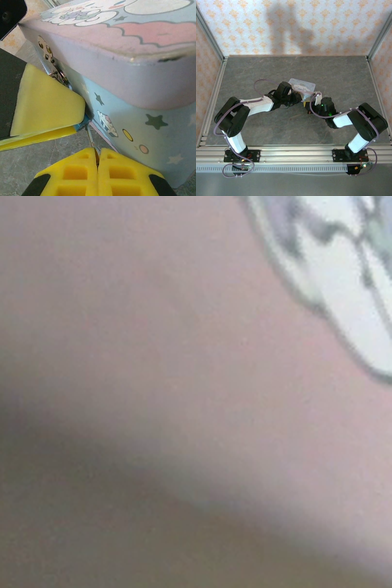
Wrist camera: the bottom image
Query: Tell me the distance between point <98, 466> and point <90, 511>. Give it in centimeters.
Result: 0.4
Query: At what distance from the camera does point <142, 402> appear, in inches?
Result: 1.6
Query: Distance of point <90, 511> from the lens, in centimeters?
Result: 4.4
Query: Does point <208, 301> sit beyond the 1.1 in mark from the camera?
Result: Yes.
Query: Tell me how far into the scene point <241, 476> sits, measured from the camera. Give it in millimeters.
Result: 47
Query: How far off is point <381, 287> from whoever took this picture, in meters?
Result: 0.075
